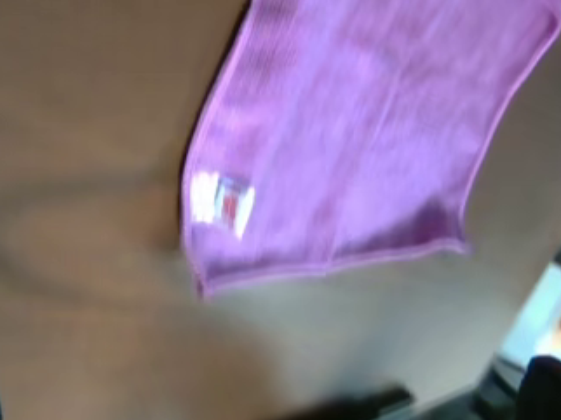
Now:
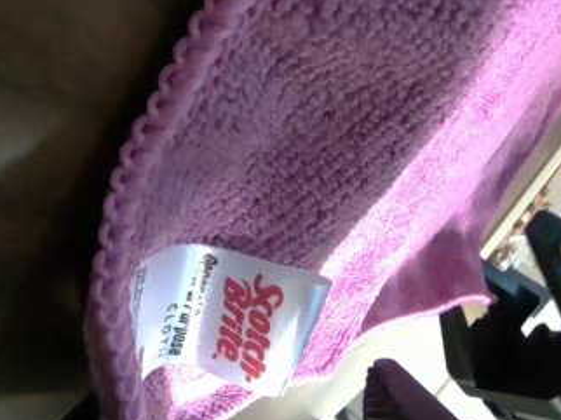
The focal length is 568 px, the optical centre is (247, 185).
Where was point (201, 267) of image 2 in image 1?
[216, 182]
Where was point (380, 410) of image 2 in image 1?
on the gripper
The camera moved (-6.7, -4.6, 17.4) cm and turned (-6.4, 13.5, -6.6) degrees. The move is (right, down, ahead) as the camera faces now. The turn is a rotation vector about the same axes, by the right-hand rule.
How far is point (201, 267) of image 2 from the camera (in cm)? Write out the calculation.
Same point in image 1: (216, 182)
Lens distortion: small
Without the rotation = (216, 182) rotated by (6.4, -13.5, 6.6) degrees = (81, 105)
Shift in y = 105 − 267 = -162 px
Pixels from centre = 105 − 185 = -80 px
Depth = (focal length × move down − pixels from centre × move ahead) ÷ shift = (568 × (-4.6) − (-80) × 17.4) ÷ (-162) = (-2612.8 − (-1392)) ÷ (-162) = -1220.8 ÷ (-162) = 7.5 cm
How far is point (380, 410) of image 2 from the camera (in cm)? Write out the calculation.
Same point in image 1: it moves with the camera, so can't triangulate
Estimated depth ≈ 8.2 cm
